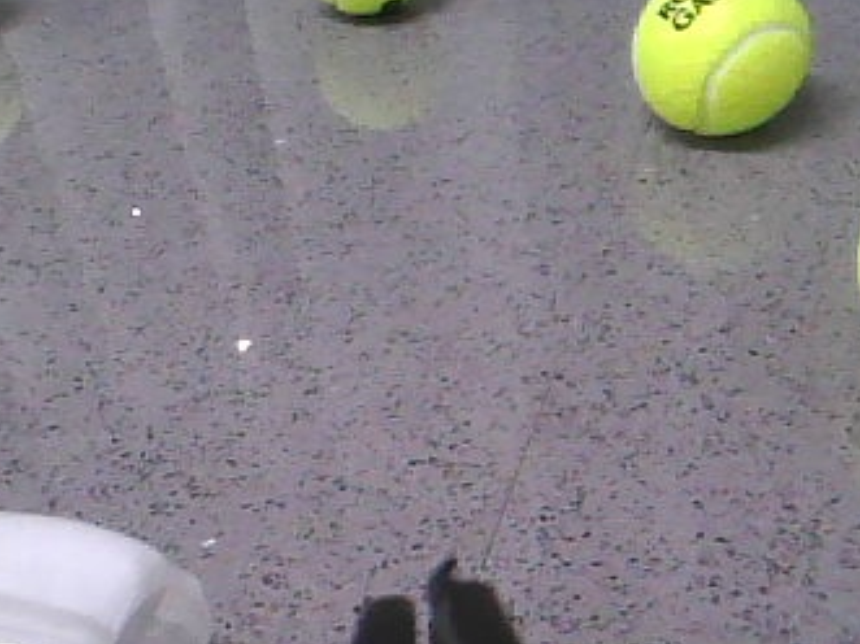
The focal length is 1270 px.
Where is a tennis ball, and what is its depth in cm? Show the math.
Pixel: (723, 35)
Opposite edges: (632, 46), (811, 46)
Size in the image = 811 - 632 = 179 px
Physical size ≈ 6.7 cm
Distance = focal length · physical size / size in the image = 1270 · 6.7 / 179 = 47.5 cm
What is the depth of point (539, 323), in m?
0.419
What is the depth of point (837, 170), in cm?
47.8
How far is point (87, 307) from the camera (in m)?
0.454
